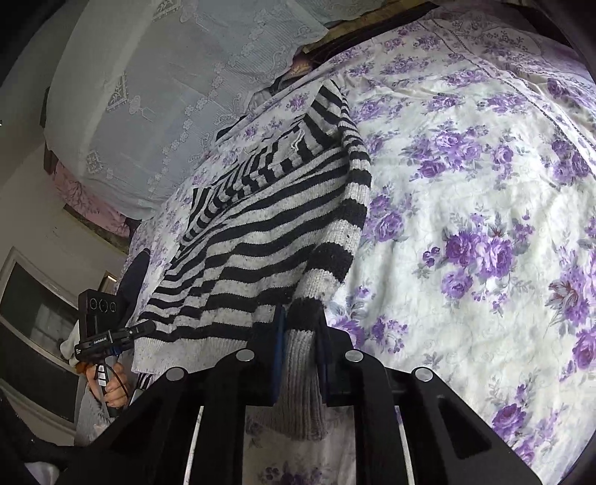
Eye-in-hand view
Prompt: What distance is point x=440, y=212 from the camera at?
Response: 12.0 cm

Prompt: Which is nearer in depth, point x=354, y=184 or point x=396, y=346?
Response: Point x=396, y=346

Prompt: does point x=426, y=232 sit closer to the lens than point x=322, y=68 does
(yes/no)
Response: Yes

Prompt: How far back from the lens is point x=372, y=318?
Response: 11.7 cm

Prompt: please estimate depth for point x=404, y=211
Response: 13.9 cm

